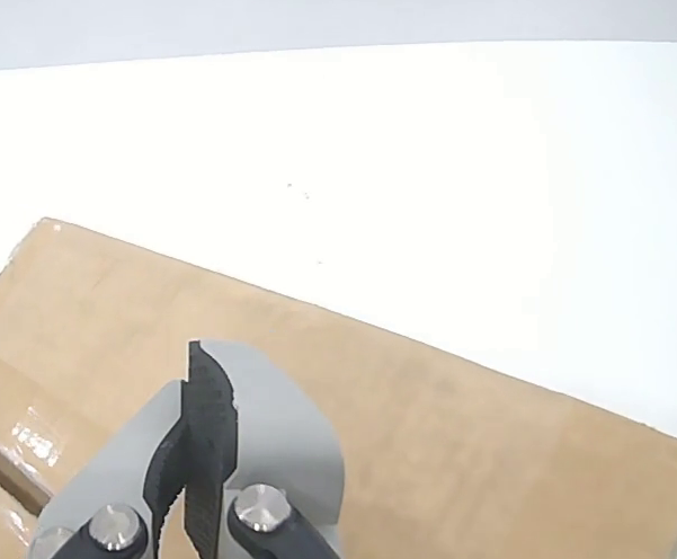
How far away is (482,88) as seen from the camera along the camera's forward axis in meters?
0.473

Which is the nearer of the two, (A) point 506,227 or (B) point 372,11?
(A) point 506,227

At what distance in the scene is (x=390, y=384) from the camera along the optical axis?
0.188 m

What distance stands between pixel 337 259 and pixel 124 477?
0.346 meters

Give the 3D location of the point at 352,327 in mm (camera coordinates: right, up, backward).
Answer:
(4, -18, -203)

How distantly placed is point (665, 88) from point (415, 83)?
170mm

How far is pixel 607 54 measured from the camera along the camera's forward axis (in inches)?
17.92

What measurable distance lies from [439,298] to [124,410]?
0.244 meters

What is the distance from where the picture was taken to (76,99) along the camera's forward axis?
635mm

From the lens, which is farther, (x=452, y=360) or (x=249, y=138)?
(x=249, y=138)

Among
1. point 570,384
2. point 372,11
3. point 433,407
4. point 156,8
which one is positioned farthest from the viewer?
point 156,8

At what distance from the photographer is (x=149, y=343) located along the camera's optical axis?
0.218m

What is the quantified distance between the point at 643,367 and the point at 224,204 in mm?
328

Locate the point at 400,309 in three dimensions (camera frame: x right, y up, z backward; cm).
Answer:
(4.0, -2.2, -39.3)

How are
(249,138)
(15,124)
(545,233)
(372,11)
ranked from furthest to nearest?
(372,11)
(15,124)
(249,138)
(545,233)

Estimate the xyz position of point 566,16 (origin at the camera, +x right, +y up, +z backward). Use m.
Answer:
(0.471, 0.552, -1.379)

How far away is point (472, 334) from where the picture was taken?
37.1 centimetres

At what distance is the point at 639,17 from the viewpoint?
133.2cm

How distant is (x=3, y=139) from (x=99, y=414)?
0.596m

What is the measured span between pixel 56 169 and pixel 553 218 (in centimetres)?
49.2

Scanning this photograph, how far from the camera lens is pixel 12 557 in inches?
6.81

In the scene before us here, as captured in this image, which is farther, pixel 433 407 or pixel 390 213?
pixel 390 213

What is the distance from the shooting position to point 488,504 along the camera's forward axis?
0.159m
